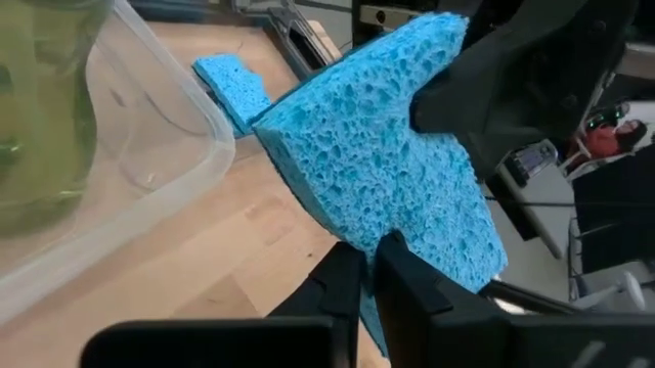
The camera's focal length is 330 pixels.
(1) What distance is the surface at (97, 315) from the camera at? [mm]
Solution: 228 mm
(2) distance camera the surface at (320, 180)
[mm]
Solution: 89 mm
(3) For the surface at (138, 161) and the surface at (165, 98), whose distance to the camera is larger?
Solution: the surface at (138, 161)
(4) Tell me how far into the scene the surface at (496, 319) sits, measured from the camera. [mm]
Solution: 38 mm
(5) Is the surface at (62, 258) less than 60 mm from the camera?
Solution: no
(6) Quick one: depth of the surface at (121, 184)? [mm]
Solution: 280 mm
